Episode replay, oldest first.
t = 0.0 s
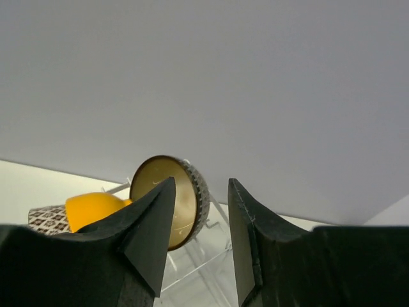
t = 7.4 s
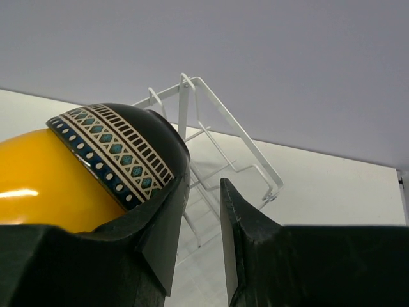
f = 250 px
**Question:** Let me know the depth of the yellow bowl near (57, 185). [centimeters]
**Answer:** 12.4 centimetres, roughly.

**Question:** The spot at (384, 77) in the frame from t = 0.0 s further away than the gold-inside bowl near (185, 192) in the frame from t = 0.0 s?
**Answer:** Yes

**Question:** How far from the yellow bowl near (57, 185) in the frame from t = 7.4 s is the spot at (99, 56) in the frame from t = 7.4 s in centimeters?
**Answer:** That's roughly 33.2 centimetres.

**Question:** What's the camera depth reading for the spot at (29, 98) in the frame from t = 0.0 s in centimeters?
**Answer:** Around 45.4 centimetres.

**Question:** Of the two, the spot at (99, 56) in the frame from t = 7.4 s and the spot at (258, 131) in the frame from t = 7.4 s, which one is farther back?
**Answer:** That's the spot at (258, 131) in the frame from t = 7.4 s.

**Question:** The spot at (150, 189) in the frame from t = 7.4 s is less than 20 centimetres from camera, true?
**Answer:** Yes

